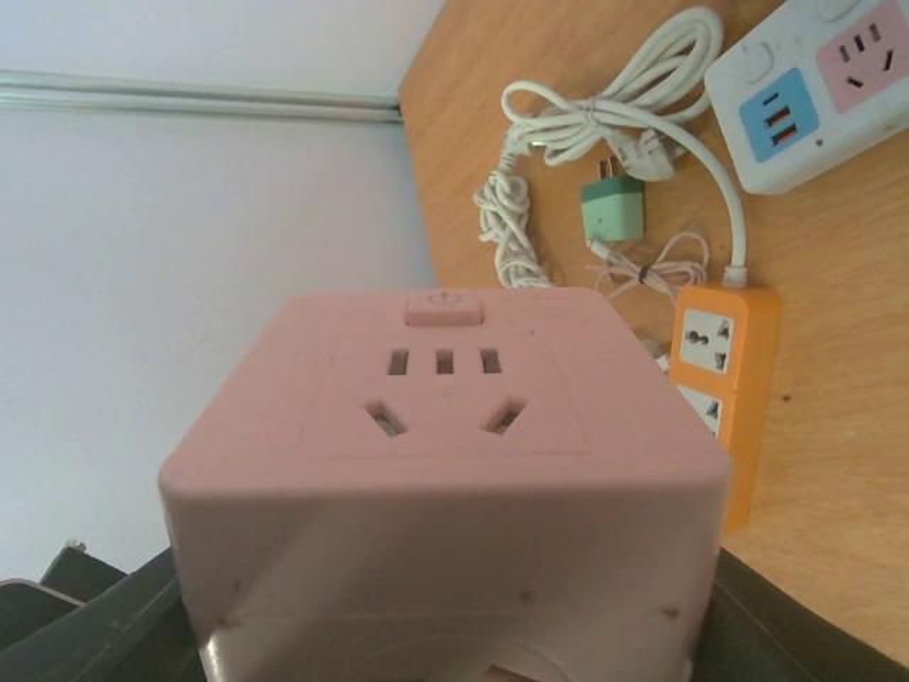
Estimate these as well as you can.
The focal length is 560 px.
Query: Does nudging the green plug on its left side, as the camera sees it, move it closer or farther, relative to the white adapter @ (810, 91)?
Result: closer
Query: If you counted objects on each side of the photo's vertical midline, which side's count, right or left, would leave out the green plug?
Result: left
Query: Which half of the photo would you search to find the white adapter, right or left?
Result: right
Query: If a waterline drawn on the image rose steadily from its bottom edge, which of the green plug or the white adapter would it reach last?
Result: the white adapter
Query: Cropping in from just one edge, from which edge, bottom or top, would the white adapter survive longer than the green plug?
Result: bottom
